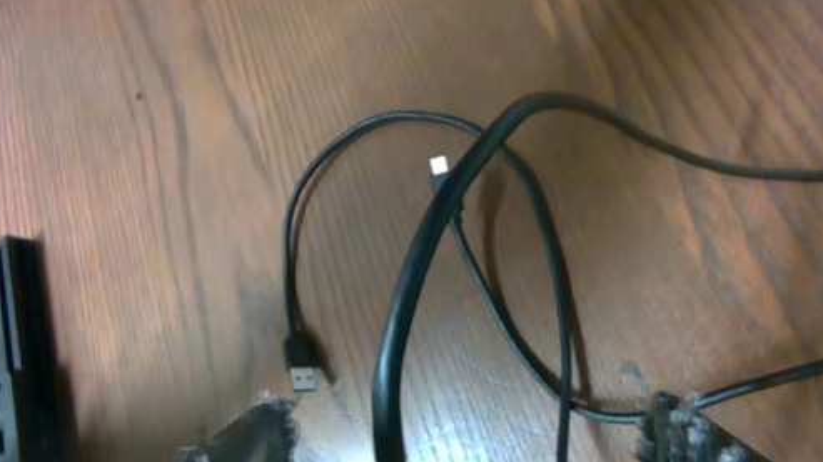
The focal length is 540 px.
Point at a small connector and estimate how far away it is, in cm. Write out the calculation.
Pixel: (299, 356)
Opposite edges: (295, 332), (307, 391)
Span in pixels = √((307 − 295)² + (391 − 332)²) = 60 px
True span ≈ 3.2 cm
Depth = focal length × true span ÷ span in pixels = 540 × 3.2 ÷ 60 = 28.8 cm
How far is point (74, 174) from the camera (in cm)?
40.8
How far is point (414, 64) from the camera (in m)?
0.309
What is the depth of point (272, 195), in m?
0.328
